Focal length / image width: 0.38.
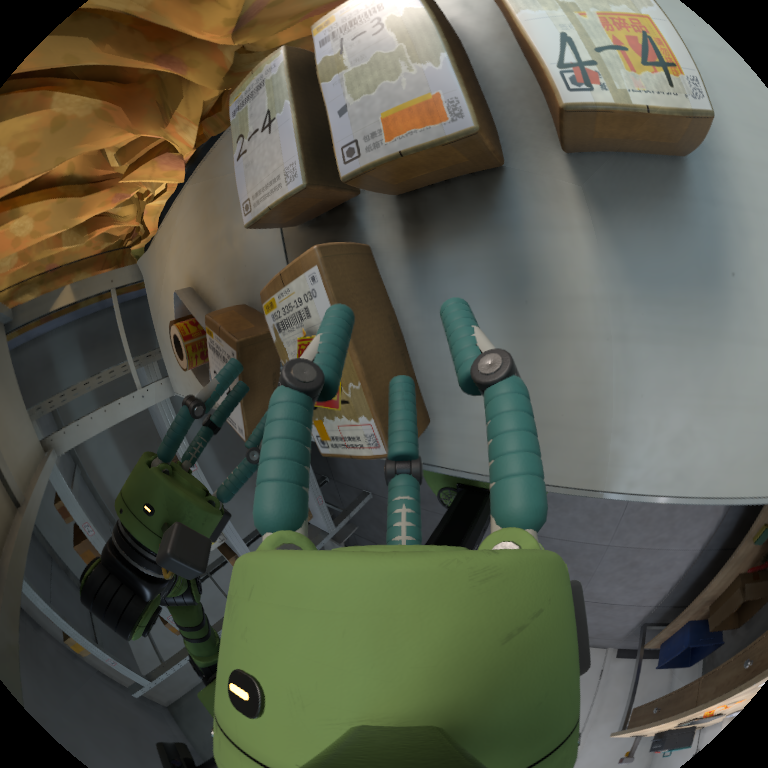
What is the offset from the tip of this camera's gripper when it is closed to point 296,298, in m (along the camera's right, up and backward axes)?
(-0.064, 0.042, -0.050)

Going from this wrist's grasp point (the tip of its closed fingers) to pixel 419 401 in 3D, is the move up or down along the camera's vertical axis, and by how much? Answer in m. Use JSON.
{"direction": "down", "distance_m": 0.026}

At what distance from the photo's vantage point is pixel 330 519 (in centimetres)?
152.0

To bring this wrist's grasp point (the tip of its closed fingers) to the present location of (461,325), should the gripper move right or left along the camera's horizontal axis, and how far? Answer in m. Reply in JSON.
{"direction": "right", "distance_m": 0.022}

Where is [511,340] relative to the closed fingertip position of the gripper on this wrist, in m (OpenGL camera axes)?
(0.072, 0.014, -0.039)

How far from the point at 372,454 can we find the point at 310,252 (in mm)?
137

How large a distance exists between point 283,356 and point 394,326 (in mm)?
86

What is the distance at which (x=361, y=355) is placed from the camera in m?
0.173

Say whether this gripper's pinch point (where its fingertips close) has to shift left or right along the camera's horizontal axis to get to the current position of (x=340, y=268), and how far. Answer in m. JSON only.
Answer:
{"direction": "left", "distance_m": 0.033}

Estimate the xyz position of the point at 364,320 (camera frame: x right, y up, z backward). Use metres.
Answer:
(-0.012, 0.040, -0.179)

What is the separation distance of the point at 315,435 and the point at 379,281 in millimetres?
128

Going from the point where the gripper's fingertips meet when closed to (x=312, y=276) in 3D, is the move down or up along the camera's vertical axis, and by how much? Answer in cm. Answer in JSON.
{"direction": "up", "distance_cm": 5.1}

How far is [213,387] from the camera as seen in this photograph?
0.191 metres

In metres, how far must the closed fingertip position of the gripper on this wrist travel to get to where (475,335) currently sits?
0.040

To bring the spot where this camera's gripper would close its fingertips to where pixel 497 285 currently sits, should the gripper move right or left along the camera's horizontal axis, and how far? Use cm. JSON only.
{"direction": "right", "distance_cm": 6.2}

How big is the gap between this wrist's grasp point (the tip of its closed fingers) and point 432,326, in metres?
0.077

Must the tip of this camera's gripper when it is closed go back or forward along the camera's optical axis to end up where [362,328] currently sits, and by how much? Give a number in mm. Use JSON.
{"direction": "forward", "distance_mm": 48}

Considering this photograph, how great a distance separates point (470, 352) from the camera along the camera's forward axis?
0.092m

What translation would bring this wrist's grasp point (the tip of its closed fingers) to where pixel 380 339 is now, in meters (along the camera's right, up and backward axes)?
(-0.009, 0.015, -0.059)

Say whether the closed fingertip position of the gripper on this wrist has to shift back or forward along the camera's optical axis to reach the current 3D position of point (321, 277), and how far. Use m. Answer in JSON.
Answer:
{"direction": "forward", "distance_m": 0.032}
